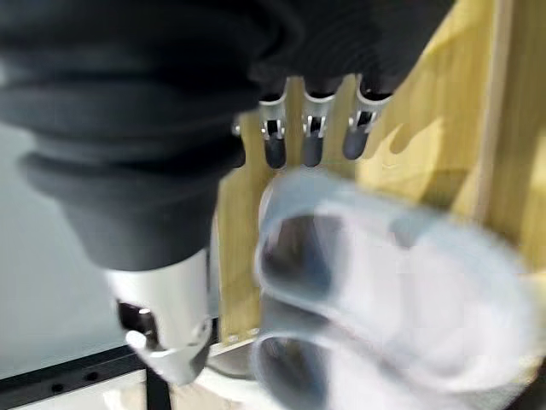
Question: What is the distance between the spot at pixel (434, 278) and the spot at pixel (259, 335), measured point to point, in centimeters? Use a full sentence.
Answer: The direct distance between the spot at pixel (434, 278) and the spot at pixel (259, 335) works out to 9.4 centimeters.

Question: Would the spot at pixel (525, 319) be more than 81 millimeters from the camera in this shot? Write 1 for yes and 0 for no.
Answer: 1

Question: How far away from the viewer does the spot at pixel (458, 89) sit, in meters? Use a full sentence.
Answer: The z-distance from the camera to the spot at pixel (458, 89) is 0.145 meters.

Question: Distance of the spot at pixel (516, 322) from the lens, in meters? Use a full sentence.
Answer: From the viewpoint of this photo, the spot at pixel (516, 322) is 0.113 meters away.

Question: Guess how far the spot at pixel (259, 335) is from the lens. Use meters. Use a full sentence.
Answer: The z-distance from the camera to the spot at pixel (259, 335) is 0.152 meters.

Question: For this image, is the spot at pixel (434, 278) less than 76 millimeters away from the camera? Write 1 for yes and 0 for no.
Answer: 0

